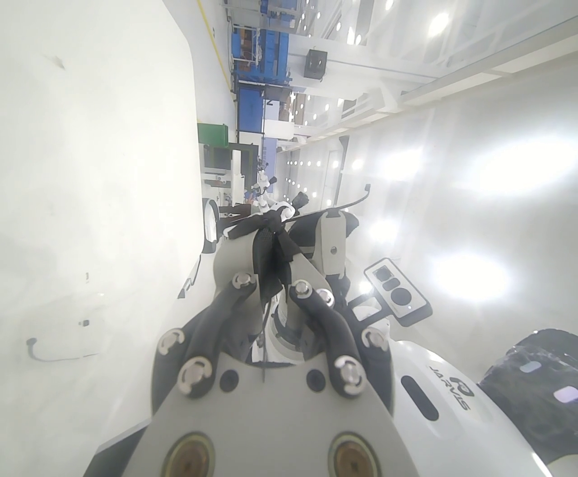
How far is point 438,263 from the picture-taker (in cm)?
372.8

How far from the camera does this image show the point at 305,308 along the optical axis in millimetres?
86

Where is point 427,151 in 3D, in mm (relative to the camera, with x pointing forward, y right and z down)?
(3787, 2813, -1600)

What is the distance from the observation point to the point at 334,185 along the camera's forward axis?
6.16 m

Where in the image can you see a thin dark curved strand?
[30,350]

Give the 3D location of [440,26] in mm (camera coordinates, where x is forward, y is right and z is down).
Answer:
(3407, 2754, -3548)

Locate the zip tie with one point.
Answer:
[347, 204]

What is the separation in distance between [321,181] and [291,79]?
302.6 cm

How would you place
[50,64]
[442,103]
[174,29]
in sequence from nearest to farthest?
[50,64] → [174,29] → [442,103]

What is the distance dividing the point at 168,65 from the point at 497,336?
482.1cm

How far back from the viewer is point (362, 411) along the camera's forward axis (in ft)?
0.18

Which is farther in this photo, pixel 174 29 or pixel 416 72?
pixel 416 72

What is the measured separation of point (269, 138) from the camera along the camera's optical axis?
6049 mm

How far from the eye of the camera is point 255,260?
12.5cm

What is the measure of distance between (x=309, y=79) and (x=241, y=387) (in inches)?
220.72

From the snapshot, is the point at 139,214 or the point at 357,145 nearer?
the point at 139,214

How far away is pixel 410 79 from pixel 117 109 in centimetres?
543.7

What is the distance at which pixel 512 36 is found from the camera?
2656 millimetres

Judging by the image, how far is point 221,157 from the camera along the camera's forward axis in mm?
2462
